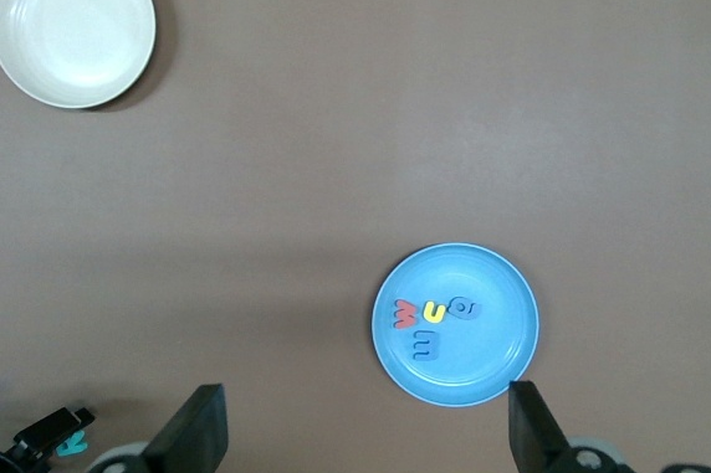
For the cream plate at (76, 4) to get to the blue plate at (454, 312), it must be dragged across the image to the right.
Vertical direction of the cream plate at (76, 4) from the blue plate at (454, 312) in the frame: up
